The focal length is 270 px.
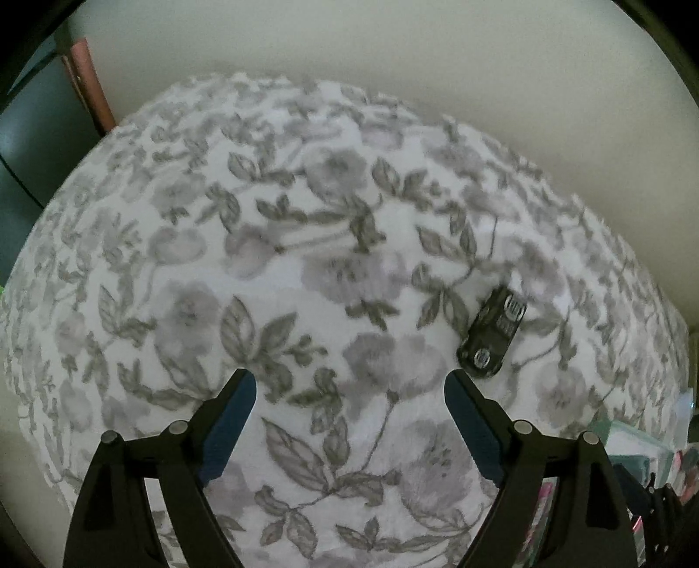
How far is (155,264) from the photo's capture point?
19.2 cm

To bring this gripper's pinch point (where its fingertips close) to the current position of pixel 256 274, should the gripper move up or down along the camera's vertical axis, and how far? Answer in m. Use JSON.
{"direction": "up", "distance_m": 0.054}

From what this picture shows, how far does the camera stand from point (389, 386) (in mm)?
168

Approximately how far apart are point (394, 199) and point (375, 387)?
158 mm

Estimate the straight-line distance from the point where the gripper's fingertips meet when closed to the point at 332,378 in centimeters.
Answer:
4.2

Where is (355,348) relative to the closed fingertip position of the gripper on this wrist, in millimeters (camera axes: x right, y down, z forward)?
(5, -3, 46)

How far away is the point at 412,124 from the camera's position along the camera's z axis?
0.273 metres

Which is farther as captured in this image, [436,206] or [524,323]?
[436,206]

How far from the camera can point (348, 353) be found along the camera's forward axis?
0.574 ft

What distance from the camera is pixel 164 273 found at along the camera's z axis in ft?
0.619

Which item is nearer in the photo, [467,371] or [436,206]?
[467,371]

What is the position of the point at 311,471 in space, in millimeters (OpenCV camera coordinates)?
(-24, 110, 146)

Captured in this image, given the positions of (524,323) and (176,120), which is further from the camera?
(176,120)

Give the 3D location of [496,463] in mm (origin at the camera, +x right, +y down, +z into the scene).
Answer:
(45, 49, 61)

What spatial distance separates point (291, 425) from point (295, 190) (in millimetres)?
192

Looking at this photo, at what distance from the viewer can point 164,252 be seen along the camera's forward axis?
19.7cm

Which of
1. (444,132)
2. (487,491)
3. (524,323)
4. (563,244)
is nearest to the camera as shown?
(487,491)

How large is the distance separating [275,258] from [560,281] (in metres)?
0.255

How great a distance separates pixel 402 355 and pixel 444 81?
0.367 meters

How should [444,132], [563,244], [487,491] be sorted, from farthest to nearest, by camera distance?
[444,132], [563,244], [487,491]

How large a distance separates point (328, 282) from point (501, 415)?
14.1cm

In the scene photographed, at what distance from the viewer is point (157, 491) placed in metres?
0.126

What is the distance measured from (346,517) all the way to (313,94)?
0.465m

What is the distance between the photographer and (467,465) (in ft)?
0.490

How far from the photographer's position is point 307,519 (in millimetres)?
133

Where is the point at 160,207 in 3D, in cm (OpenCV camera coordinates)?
(-19.4, -9.6, 21.6)

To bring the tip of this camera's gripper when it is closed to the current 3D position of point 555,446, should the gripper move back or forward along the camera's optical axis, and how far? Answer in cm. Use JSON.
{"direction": "back", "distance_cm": 7.5}
